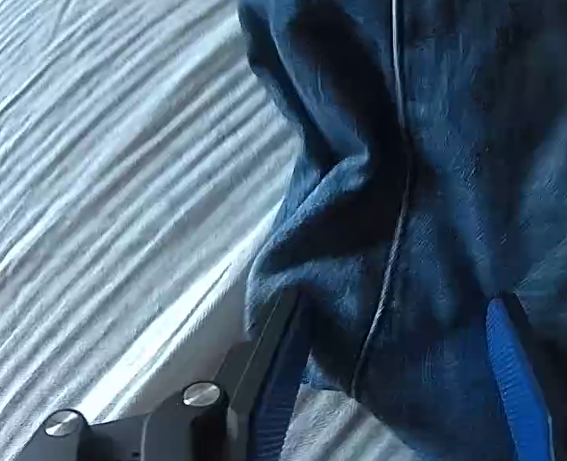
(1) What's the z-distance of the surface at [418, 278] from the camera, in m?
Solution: The depth is 0.127 metres.
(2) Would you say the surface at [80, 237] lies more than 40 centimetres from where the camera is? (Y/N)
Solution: N
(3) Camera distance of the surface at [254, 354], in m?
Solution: I'd estimate 0.090 metres.
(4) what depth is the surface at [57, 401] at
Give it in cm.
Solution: It's roughly 16.8 centimetres from the lens.
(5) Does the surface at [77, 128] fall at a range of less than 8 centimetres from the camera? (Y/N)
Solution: N
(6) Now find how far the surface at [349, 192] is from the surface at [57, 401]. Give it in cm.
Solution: Straight line: 14.1 centimetres.
